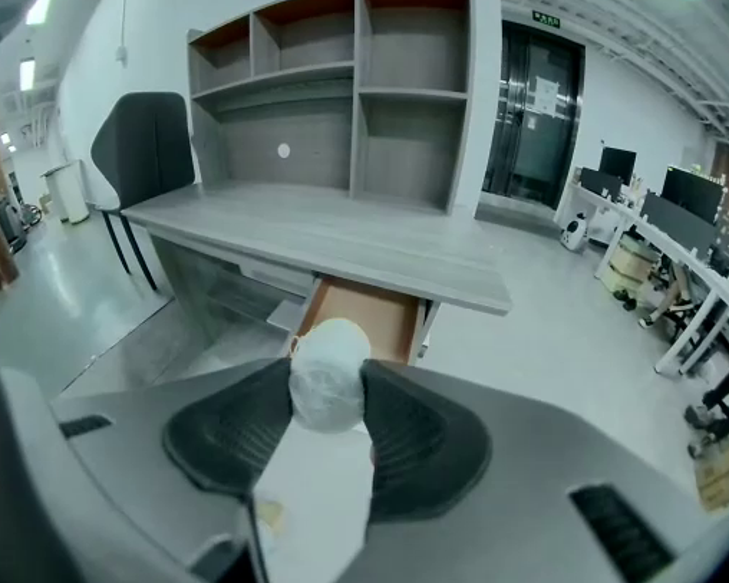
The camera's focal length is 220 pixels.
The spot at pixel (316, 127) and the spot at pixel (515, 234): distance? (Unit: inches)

That's roughly 109.6 inches.

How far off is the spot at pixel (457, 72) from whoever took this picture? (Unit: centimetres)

Close to 37.1 centimetres.

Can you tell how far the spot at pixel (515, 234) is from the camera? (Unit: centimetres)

242.6 centimetres, roughly.

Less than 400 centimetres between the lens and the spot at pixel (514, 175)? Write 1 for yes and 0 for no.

1

